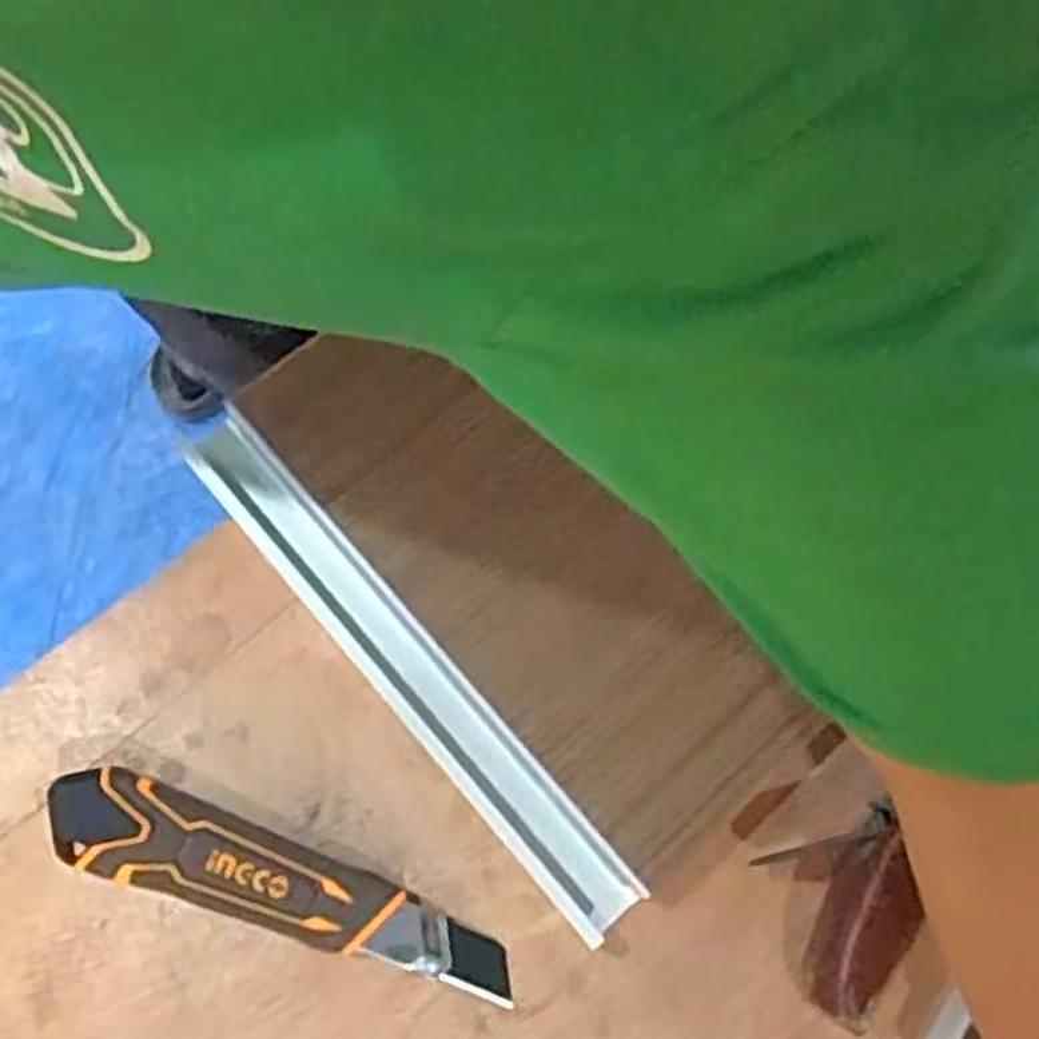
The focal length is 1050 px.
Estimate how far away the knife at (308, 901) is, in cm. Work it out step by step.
Edge pixels: (46, 801), (505, 954)
Real size across the line of sight ≈ 22.3 cm
Size in pixels = √((505 − 46)² + (954 − 801)²) = 484 px
Distance = focal length × real size ÷ size in pixels = 1050 × 22.3 ÷ 484 = 48.4 cm
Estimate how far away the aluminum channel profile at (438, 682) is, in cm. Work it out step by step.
Edge pixels: (206, 426), (619, 921)
Real size across the line of sight ≈ 31.8 cm
Size in pixels = √((619 − 206)² + (921 − 426)²) = 645 px
Distance = focal length × real size ÷ size in pixels = 1050 × 31.8 ÷ 645 = 51.8 cm
